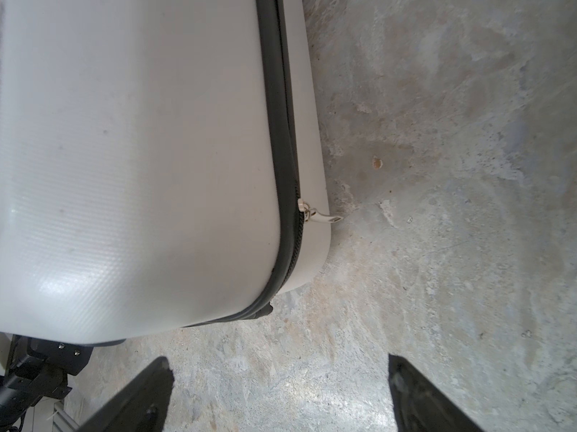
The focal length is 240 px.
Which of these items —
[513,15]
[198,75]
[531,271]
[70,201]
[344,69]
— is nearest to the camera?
[70,201]

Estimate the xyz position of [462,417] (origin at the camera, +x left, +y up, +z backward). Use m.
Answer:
(-0.046, -0.050, -0.064)

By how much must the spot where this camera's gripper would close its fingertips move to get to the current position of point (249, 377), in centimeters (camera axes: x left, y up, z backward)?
(3.8, -11.7, -17.5)

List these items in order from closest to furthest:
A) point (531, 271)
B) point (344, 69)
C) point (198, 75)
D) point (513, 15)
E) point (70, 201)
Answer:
point (70, 201), point (198, 75), point (531, 271), point (513, 15), point (344, 69)

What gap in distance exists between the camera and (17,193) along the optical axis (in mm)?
67

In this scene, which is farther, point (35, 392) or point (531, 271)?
point (35, 392)

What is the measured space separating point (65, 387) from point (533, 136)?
1.738 ft

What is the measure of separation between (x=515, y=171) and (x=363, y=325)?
0.15 metres

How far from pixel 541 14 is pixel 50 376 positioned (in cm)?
55.9

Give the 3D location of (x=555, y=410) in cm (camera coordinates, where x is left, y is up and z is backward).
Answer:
(-15.9, -10.9, -14.8)

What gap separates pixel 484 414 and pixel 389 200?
0.15 meters

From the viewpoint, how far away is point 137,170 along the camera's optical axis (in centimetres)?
7.2

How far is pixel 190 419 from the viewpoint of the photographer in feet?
1.01

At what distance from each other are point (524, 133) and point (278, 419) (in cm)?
30.7

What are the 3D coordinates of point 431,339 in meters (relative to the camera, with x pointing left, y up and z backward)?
(-0.107, -0.088, -0.183)

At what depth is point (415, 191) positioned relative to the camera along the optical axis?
0.20 m

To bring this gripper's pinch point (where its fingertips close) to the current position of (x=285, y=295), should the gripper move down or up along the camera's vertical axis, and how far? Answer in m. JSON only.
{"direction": "down", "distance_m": 0.024}

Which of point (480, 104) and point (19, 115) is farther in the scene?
point (480, 104)

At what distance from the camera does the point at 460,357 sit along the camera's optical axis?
0.568 feet

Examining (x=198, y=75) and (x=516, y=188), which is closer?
(x=198, y=75)

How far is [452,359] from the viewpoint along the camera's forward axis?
17.5cm

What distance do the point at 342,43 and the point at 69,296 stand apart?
11.35 inches

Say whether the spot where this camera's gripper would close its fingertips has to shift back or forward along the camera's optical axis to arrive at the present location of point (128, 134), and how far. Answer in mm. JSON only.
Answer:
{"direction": "back", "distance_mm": 18}

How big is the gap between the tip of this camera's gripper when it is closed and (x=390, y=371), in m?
0.05

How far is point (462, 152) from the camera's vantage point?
191 millimetres

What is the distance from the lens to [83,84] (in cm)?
7.2

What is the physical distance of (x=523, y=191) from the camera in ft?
0.56
